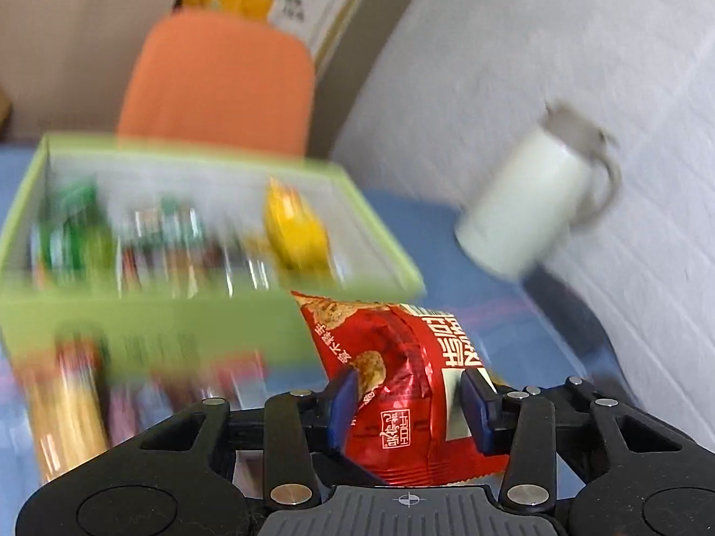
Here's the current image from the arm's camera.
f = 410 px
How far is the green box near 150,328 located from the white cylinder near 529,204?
18.7 inches
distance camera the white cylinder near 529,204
20.8 inches
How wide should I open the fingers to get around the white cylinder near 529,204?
5.0 inches
